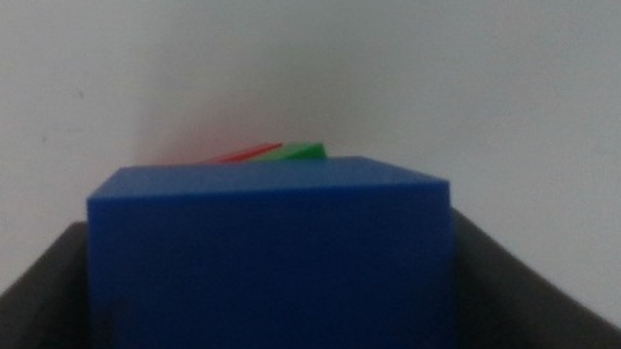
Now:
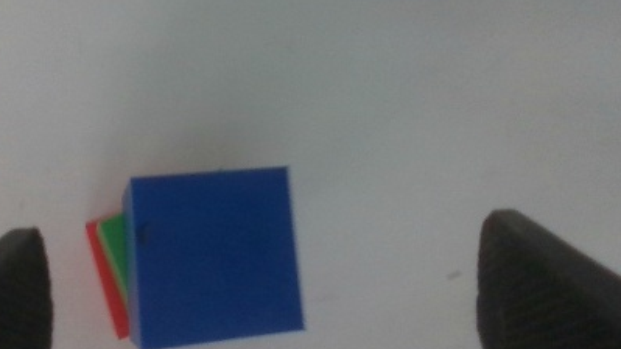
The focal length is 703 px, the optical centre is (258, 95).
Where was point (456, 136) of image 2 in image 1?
out of view
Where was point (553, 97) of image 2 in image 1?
out of view
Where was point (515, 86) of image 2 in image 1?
out of view
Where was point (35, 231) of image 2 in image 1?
on the gripper
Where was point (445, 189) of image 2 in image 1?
out of view
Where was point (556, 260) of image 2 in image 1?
on the gripper
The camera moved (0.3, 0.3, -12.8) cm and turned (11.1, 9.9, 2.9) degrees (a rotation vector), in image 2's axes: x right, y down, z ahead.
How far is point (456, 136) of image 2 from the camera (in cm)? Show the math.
In image 1: out of view, so can't triangulate
Depth by eye ≈ 41.0 cm
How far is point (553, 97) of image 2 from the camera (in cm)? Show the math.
In image 1: out of view, so can't triangulate
Depth by eye ≈ 42.9 cm
